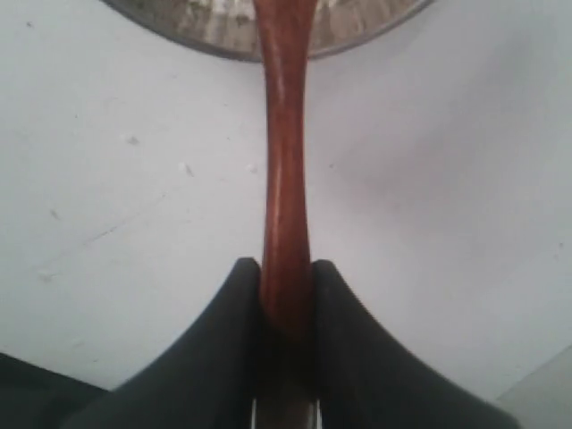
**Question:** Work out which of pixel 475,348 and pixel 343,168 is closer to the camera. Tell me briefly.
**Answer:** Pixel 343,168 is closer to the camera.

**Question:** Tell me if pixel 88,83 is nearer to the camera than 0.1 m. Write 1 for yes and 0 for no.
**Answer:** 0

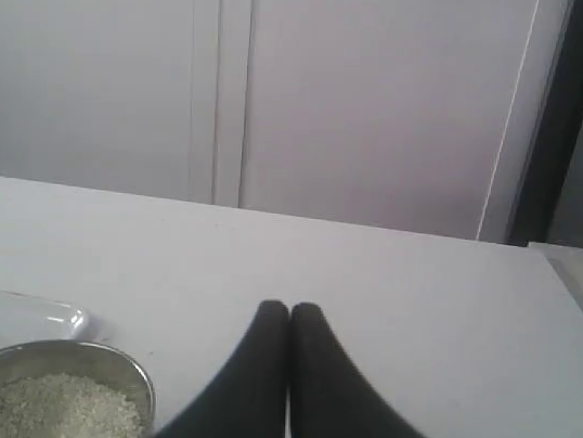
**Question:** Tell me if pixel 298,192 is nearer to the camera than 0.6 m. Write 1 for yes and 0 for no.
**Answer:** 0

